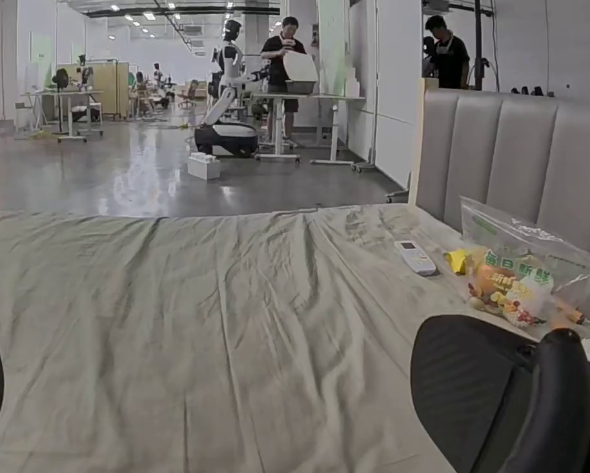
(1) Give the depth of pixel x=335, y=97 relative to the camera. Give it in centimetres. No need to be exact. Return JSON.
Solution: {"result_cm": 354}
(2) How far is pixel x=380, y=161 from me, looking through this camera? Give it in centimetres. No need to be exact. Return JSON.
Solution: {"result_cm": 340}
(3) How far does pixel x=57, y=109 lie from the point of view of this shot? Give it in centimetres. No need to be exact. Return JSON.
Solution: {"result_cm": 513}
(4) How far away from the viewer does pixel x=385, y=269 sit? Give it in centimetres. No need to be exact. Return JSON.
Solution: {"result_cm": 75}
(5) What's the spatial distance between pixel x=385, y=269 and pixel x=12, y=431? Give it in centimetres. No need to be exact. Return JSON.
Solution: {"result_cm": 68}
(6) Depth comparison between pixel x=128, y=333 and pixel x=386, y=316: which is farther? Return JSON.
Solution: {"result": "pixel x=386, y=316"}
